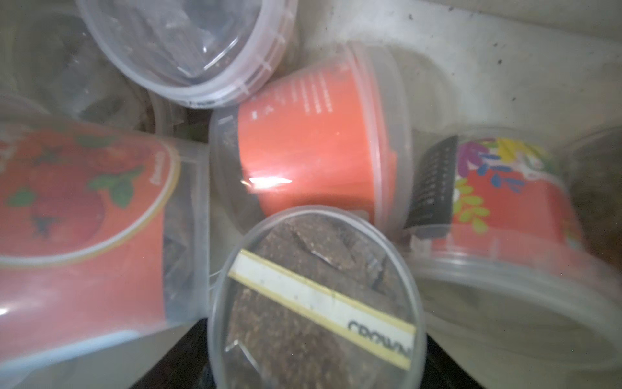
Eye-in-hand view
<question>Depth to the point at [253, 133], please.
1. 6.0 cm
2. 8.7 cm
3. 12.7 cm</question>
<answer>2</answer>
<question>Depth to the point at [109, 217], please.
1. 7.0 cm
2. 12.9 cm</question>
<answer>1</answer>
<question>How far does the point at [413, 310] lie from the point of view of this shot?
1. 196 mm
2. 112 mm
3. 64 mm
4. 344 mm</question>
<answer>3</answer>
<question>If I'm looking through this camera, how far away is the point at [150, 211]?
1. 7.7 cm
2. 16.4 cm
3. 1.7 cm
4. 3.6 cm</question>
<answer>1</answer>
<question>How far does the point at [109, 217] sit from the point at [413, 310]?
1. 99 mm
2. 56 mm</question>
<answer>1</answer>
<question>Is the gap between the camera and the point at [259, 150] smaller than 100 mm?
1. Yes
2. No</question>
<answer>1</answer>
